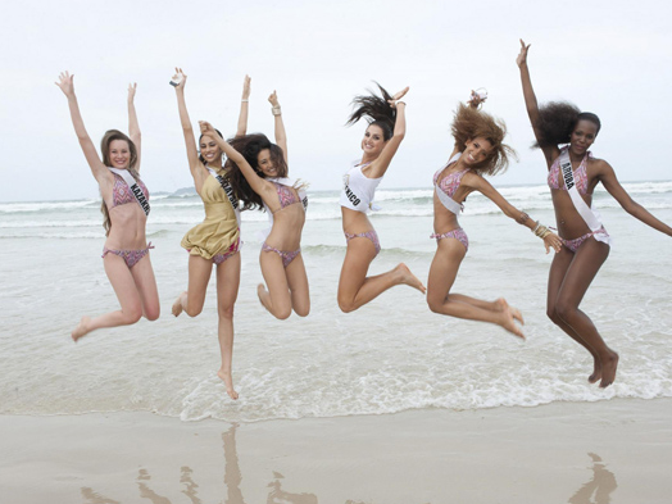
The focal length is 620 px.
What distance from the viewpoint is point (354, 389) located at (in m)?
7.28

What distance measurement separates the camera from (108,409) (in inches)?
272

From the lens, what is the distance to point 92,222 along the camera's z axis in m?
34.3

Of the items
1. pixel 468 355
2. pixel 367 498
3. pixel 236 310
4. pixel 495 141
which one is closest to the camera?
pixel 367 498

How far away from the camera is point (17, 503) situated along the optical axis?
503cm

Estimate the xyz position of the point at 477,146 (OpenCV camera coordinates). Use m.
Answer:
(1.39, -1.03, 6.01)

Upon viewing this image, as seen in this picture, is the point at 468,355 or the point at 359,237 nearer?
the point at 359,237

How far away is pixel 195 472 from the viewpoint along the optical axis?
5.46 meters

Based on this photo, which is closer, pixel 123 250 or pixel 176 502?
pixel 176 502

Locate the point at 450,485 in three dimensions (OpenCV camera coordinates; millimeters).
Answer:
(944, 1919, 5056)

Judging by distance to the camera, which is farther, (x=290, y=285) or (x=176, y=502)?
(x=290, y=285)

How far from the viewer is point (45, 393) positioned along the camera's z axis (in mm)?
7378

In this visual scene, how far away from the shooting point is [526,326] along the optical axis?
31.5 ft

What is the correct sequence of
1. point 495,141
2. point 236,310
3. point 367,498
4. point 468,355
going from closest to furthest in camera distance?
1. point 367,498
2. point 495,141
3. point 468,355
4. point 236,310

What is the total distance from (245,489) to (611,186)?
4.45 m

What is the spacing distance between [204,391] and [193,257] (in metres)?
1.69

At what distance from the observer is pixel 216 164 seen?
269 inches

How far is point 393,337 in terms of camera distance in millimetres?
9221

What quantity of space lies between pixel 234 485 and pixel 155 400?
2233mm

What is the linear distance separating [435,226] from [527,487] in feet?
8.76

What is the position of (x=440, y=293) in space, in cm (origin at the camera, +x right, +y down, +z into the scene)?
(108, 42, 635)

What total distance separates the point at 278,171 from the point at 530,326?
5.10 metres

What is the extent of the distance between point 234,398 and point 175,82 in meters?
3.41
